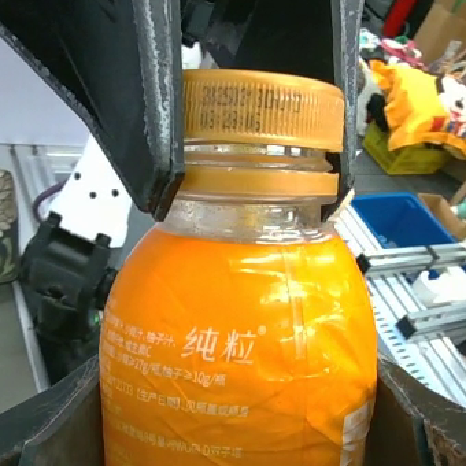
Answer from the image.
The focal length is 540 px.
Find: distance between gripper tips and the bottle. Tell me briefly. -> roughly 56 mm
